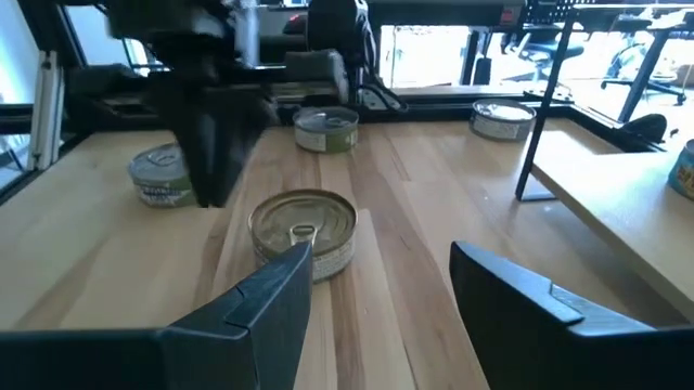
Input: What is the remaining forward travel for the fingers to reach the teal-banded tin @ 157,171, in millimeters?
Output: 232mm.
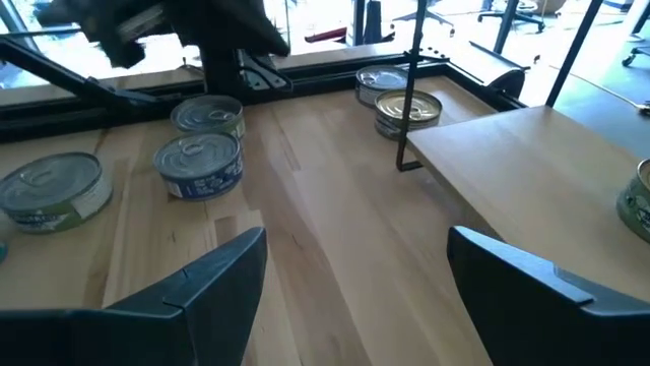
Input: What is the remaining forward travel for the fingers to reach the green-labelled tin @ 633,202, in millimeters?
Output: 129mm.
